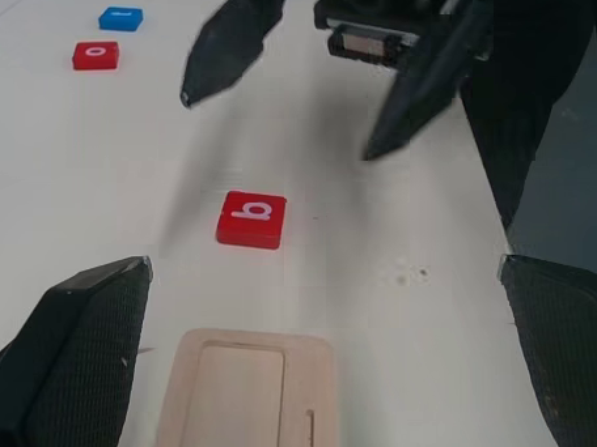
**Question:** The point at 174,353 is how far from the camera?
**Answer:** Around 8.3in.

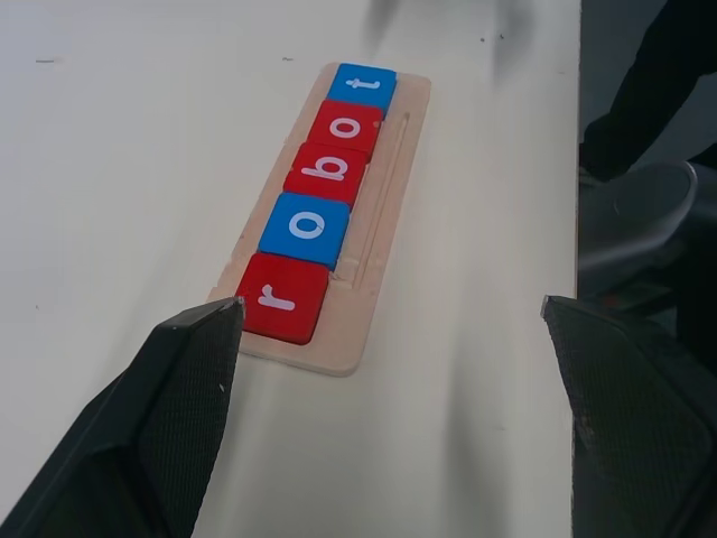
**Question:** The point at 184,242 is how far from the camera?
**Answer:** Around 7.7in.

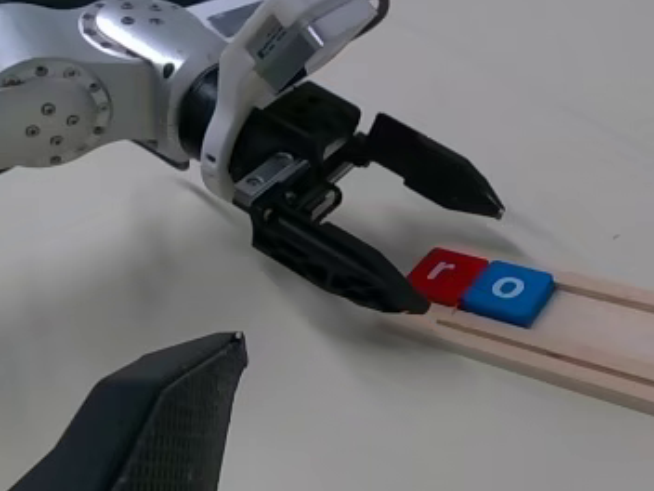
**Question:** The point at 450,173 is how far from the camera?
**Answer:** Around 13.7in.

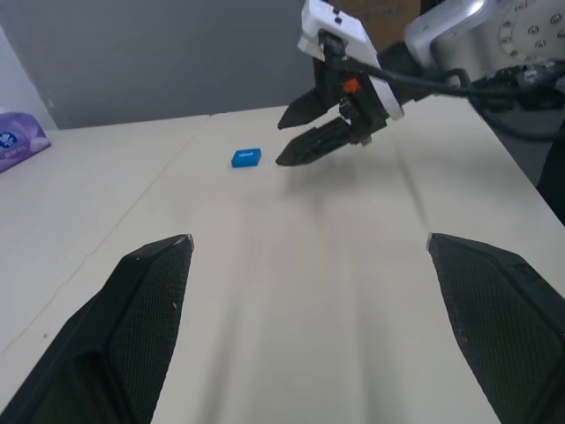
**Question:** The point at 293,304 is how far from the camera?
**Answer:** Around 9.7in.

